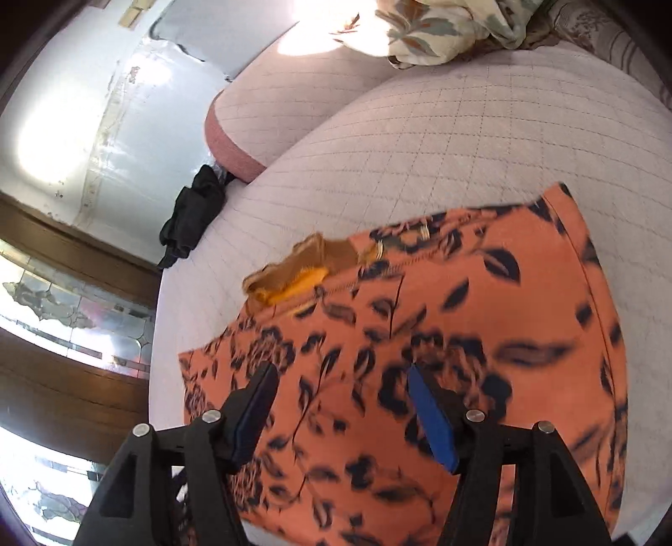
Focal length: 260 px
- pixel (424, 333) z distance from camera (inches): 6.0
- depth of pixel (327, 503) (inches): 5.4
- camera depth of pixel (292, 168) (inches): 16.8
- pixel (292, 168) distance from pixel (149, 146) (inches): 29.9
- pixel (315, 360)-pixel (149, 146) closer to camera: pixel (315, 360)
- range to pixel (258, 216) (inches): 17.0
